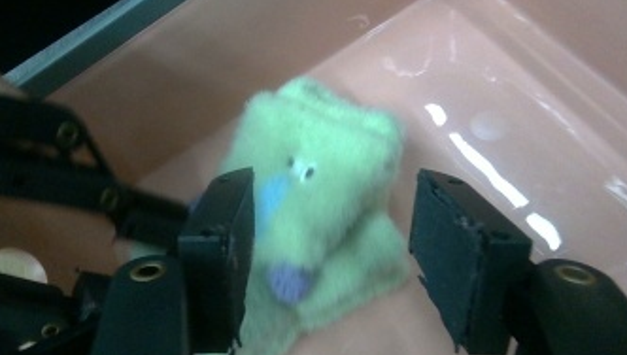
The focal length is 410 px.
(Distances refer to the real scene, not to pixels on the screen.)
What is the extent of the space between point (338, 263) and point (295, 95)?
7.1cm

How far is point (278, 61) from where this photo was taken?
0.722ft

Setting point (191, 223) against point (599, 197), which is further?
point (599, 197)

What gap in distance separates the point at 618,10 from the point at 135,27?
194mm

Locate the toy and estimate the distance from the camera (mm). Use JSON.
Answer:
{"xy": [320, 165], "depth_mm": 151}

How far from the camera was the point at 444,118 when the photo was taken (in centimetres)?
20.3

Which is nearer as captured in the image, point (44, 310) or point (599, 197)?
point (44, 310)

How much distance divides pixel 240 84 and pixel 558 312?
188 millimetres

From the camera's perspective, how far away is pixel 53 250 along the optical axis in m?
0.182

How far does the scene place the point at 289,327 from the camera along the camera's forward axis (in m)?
0.158

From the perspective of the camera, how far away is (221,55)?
0.656 ft

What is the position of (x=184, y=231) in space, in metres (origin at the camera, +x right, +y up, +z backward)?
(-0.023, -0.010, -0.071)

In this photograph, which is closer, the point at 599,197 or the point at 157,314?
the point at 157,314

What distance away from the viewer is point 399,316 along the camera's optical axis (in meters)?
0.173

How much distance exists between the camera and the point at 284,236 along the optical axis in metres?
0.150

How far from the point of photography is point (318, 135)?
15.6cm

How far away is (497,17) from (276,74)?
118mm

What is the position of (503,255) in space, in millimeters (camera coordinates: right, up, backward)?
(33, -14, -73)
